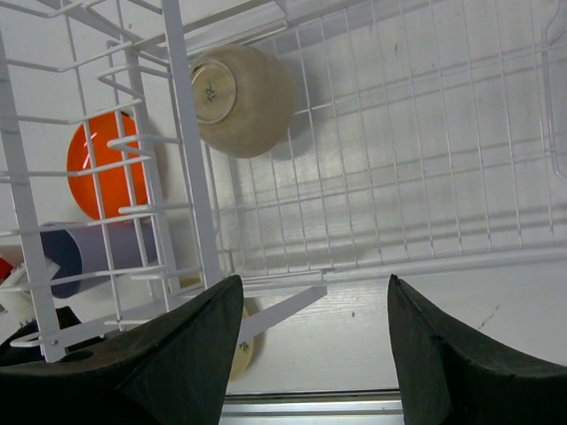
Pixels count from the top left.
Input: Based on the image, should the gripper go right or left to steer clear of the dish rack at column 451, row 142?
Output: left
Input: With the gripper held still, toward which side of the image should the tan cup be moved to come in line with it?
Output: right
